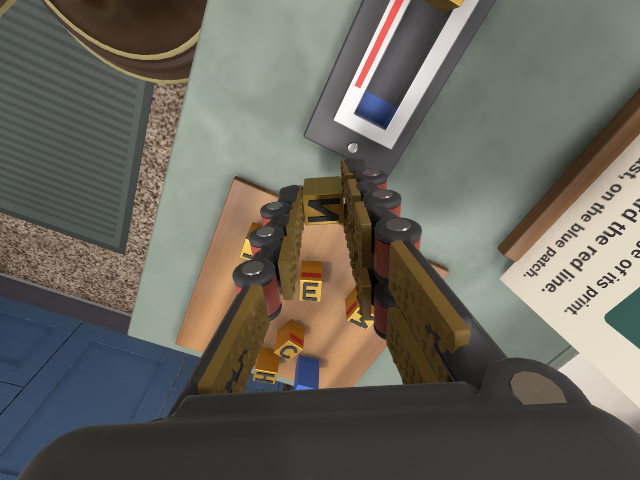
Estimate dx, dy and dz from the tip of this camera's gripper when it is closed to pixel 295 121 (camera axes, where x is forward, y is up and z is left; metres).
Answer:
(0.059, 0.070, 0.019)

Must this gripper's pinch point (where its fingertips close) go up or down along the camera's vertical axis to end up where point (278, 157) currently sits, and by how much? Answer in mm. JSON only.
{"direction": "up", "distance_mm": 48}

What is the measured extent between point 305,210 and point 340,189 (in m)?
0.022

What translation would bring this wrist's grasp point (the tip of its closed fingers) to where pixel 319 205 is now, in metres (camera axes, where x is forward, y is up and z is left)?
(0.003, 0.004, 0.002)

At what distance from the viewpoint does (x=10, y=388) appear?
0.982 metres

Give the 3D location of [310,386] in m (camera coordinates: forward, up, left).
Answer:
(0.308, -0.141, 0.009)

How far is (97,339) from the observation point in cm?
121.4

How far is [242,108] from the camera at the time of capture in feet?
0.734

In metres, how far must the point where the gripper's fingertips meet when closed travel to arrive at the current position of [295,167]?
0.089

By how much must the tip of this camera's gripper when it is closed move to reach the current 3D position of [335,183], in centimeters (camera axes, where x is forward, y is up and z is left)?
(1.3, 1.8, -0.7)

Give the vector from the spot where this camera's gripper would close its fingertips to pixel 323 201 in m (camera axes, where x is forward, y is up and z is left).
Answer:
(0.001, 0.006, 0.000)

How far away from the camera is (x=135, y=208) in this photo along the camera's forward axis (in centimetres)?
116.7

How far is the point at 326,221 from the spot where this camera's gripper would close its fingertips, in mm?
10

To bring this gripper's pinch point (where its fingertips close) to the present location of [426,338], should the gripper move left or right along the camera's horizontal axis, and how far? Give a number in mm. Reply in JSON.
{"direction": "right", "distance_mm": 24}

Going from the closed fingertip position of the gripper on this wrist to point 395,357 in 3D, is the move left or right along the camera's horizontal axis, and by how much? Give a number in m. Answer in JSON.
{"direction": "right", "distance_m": 0.023}

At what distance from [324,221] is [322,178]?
31mm

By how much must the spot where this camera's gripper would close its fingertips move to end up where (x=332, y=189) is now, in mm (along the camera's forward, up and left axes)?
(6, 13, -5)

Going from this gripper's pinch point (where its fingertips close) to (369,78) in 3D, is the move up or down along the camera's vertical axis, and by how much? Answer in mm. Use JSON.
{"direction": "up", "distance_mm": 84}

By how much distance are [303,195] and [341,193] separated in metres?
0.020

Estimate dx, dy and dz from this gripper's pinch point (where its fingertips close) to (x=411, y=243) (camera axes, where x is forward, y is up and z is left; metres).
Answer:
(-0.074, -0.015, -0.025)
